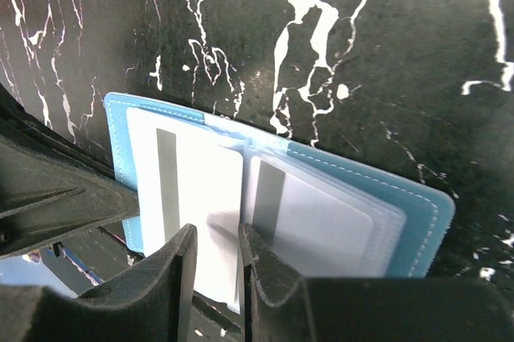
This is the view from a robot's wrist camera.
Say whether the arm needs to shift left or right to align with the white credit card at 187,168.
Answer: left
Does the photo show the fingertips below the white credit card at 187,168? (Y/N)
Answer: Y
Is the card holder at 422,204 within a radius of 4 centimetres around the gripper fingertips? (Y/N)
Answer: N
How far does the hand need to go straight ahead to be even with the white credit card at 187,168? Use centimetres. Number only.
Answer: 2.7
